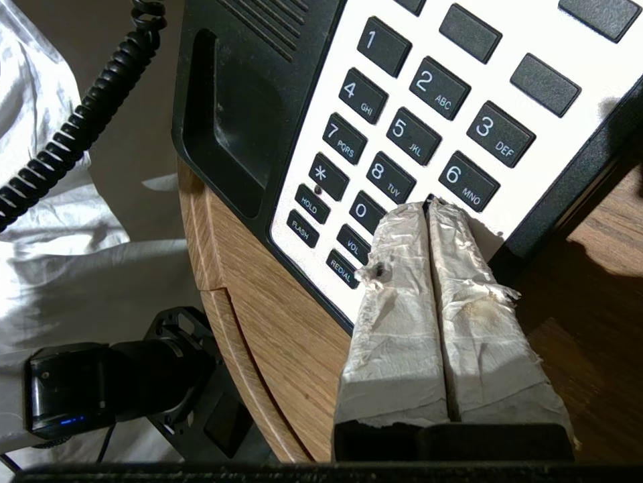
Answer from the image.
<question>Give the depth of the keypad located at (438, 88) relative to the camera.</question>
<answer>11.4 centimeters</answer>
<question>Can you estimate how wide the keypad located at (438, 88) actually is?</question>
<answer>1.0 centimeters</answer>
